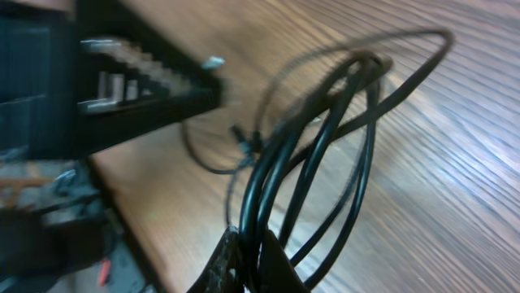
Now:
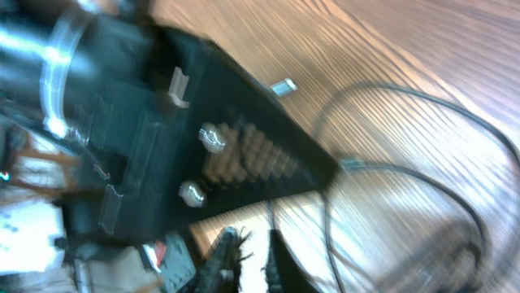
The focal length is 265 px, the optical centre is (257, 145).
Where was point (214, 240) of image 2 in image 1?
[163, 247]
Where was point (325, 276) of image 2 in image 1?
hidden
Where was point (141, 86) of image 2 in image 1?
moved
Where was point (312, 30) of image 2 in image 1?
[239, 14]
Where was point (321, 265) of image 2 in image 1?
hidden
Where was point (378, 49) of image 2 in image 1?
[304, 28]
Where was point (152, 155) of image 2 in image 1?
moved
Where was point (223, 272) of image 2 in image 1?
on the gripper
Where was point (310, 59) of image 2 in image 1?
[240, 44]
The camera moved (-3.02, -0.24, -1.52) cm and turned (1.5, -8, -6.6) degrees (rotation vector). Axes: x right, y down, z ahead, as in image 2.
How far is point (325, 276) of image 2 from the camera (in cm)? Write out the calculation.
Same point in image 1: hidden, so can't triangulate
Depth ~ 28.4 cm
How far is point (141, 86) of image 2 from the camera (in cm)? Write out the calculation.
Same point in image 1: it moved, so can't triangulate
Depth ~ 8.4 cm
